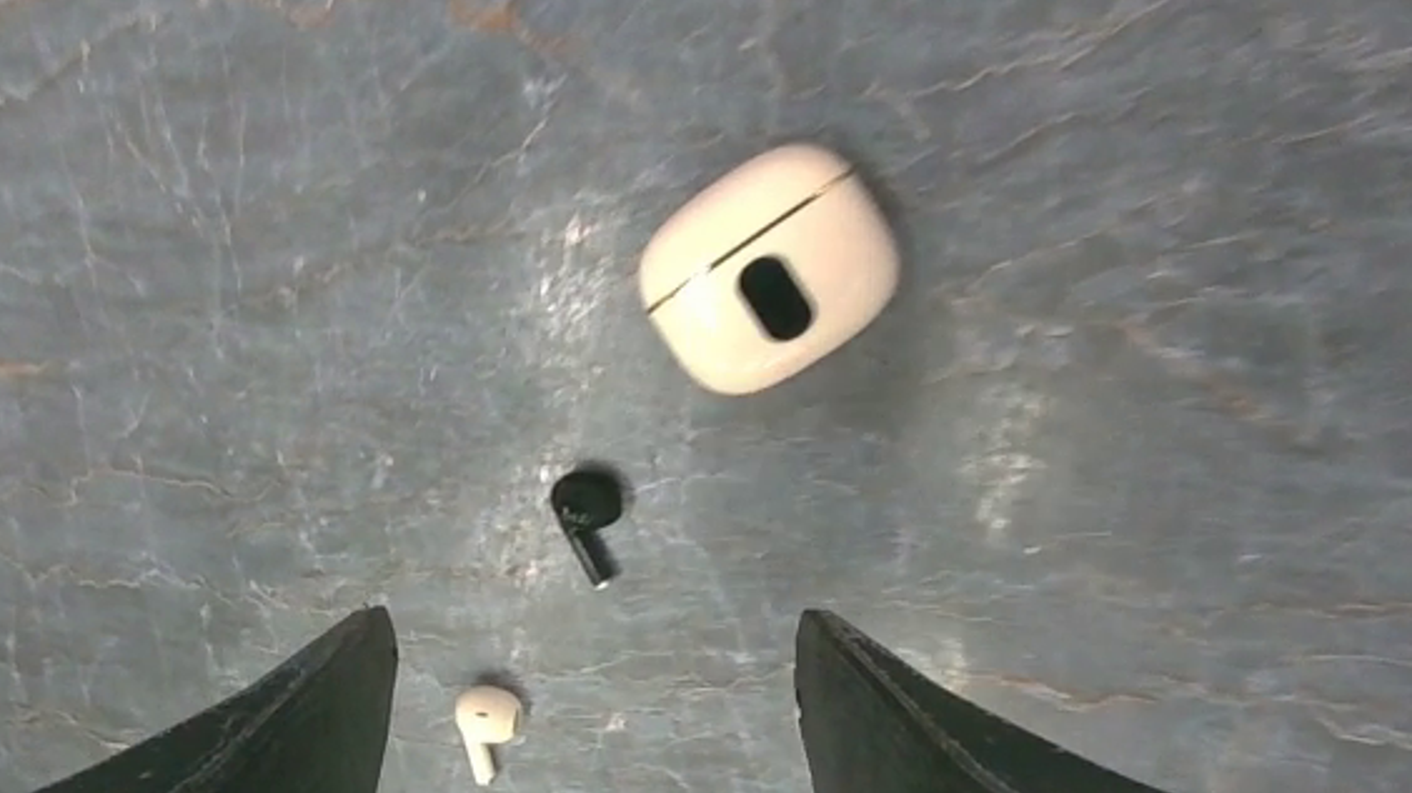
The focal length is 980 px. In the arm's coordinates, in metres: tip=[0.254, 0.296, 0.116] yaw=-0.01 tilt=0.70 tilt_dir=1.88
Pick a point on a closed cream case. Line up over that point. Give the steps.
Closed cream case: at (772, 271)
Spot straight below the gripper: (702, 498)
Offset right in the image ≈ 0.018 m
Offset up in the image ≈ 0.055 m
Image right, in the arm's axes = (cos(yaw), sin(yaw)) = (cos(-0.01), sin(-0.01)) = (1.000, -0.010)
Image up, in the arm's axes = (-sin(yaw), cos(yaw)) = (0.010, 1.000)
Move = offset right · image right + offset up · image up = 0.018 · (1.000, -0.010) + 0.055 · (0.010, 1.000) = (0.019, 0.055) m
Target = tip + move = (0.254, 0.296) + (0.019, 0.055) = (0.273, 0.351) m
Length of the move = √(0.019² + 0.055²) = 0.058 m
Lined up to begin with (within 0.02 m)? 0.058 ≥ 0.02, so no
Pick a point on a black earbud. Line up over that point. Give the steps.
Black earbud: at (587, 509)
Spot straight below the gripper: (702, 498)
Offset right in the image ≈ -0.028 m
Offset up in the image ≈ -0.002 m
Image right, in the arm's axes = (cos(yaw), sin(yaw)) = (cos(-0.01), sin(-0.01)) = (1.000, -0.010)
Image up, in the arm's axes = (-sin(yaw), cos(yaw)) = (0.010, 1.000)
Move = offset right · image right + offset up · image up = -0.028 · (1.000, -0.010) + (-0.002) · (0.010, 1.000) = (-0.028, -0.002) m
Target = tip + move = (0.254, 0.296) + (-0.028, -0.002) = (0.226, 0.294) m
Length of the move = √((-0.028)² + (-0.002)²) = 0.028 m
Lined up to begin with (within 0.02 m)? 0.028 ≥ 0.02, so no
